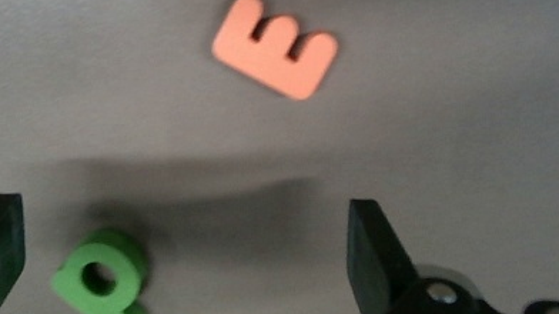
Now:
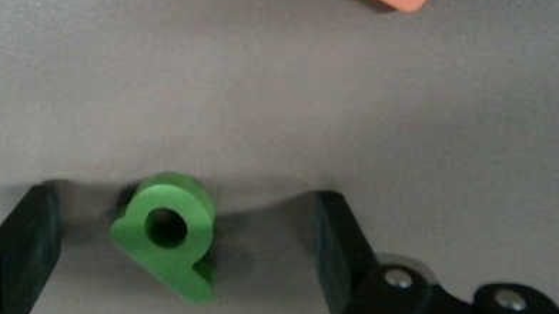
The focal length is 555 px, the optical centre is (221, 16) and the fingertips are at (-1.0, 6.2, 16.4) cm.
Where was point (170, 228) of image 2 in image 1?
[103, 279]
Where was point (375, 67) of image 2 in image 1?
[276, 140]
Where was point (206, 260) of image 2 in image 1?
[135, 306]
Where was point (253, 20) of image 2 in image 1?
[174, 92]
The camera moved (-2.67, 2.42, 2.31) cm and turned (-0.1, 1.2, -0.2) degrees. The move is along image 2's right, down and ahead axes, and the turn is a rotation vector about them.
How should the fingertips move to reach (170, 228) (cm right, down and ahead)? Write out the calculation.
Same point in image 1: (103, 279)
Lens distortion: small
Corrected for the turn = (103, 279) rotated by (0.1, -1.2, 0.2) degrees = (90, 279)
Disparity in x = 90 - 170 = -80 px
Pixels from centre = 90 - 221 = -131 px
Depth = (focal length × move right - pixels from centre × move ahead) / disparity = (555 × (-2.67) - (-131) × 2.31) / (-80) = (-1481.85 - (-302.61)) / (-80) = -1179.24 / (-80) = 14.7 cm
Right of the camera = (x - centre x) × depth / focal length = (170 - 221) × 14.7 / 555 = -1.4 cm
Down from the camera = (y - centre y) × depth / focal length = (228 - 16) × 14.7 / 555 = 5.6 cm
From the fingertips = (right, down, depth) - fingertips = (-1.4, 5.6, 14.7) - (-1.0, 6.2, 16.4) = (-0.4, -0.6, -1.7) cm
Between the fingers? yes
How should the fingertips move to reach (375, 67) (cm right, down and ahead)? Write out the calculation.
Same point in image 1: (276, 140)
Lens distortion: small
Corrected for the turn = (276, 140) rotated by (0.1, -1.2, 0.2) degrees = (264, 139)
Disparity in x = 264 - 375 = -111 px
Pixels from centre = 264 - 221 = 43 px
Depth = (focal length × move right - pixels from centre × move ahead) / disparity = (555 × (-2.67) - 43 × 2.31) / (-111) = (-1481.85 - 99.33) / (-111) = -1581.18 / (-111) = 14.2 cm
Right of the camera = (x - centre x) × depth / focal length = (375 - 221) × 14.2 / 555 = 3.9 cm
Down from the camera = (y - centre y) × depth / focal length = (67 - 16) × 14.2 / 555 = 1.3 cm
From the fingertips = (right, down, depth) - fingertips = (3.9, 1.3, 14.2) - (-1.0, 6.2, 16.4) = (4.9, -4.9, -2.2) cm
Between the fingers? no
